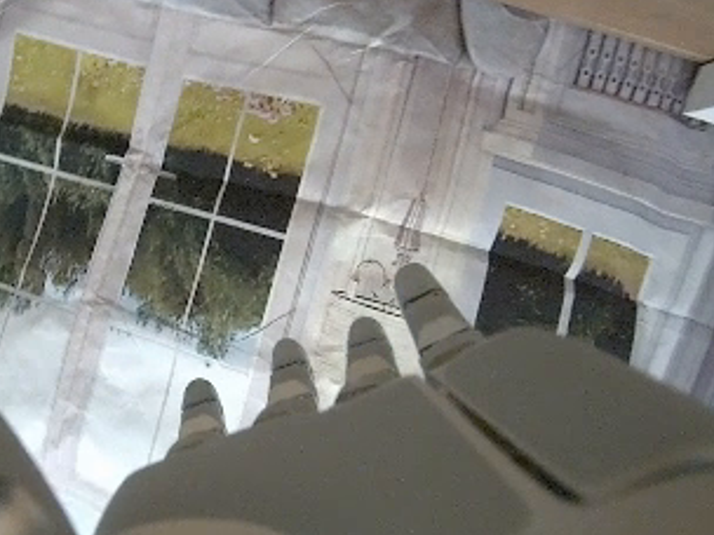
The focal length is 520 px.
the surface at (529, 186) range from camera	580 millimetres.
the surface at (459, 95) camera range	568 millimetres.
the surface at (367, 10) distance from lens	559 millimetres.
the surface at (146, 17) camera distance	527 millimetres.
